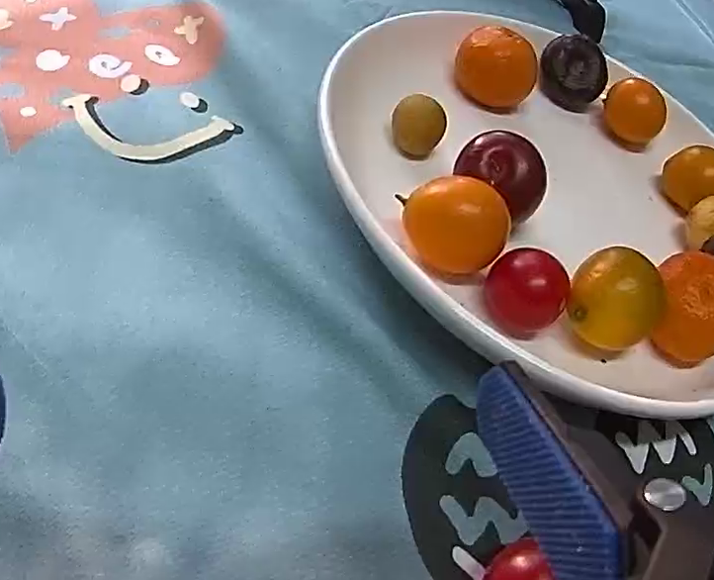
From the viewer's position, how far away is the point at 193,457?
0.172 metres

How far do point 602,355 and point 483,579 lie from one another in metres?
0.101

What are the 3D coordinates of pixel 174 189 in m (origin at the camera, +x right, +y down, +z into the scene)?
(-0.071, -0.039, 0.229)

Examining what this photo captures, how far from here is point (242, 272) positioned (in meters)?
0.215

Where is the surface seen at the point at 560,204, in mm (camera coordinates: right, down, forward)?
(100, -38, 283)

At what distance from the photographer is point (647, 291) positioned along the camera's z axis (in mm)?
209

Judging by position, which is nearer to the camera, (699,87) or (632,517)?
(632,517)

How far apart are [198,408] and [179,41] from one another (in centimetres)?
20.7

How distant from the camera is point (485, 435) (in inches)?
4.75

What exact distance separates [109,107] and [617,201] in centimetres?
25.6

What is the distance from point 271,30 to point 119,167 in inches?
5.40

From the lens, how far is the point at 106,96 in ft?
0.818

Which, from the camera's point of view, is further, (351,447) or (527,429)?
(351,447)

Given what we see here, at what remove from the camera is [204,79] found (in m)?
0.277

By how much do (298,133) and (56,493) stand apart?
185 mm

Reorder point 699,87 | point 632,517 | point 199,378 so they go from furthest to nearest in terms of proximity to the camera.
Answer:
point 699,87 → point 199,378 → point 632,517

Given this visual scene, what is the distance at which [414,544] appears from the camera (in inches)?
6.88

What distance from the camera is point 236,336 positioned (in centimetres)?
20.0

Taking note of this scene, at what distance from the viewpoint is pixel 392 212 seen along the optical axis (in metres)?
0.244

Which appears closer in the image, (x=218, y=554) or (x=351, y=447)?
(x=218, y=554)

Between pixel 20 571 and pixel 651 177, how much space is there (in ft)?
1.132

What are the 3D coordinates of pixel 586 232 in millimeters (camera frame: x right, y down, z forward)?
(111, -24, 276)

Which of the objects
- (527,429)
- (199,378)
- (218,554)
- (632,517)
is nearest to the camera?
(632,517)
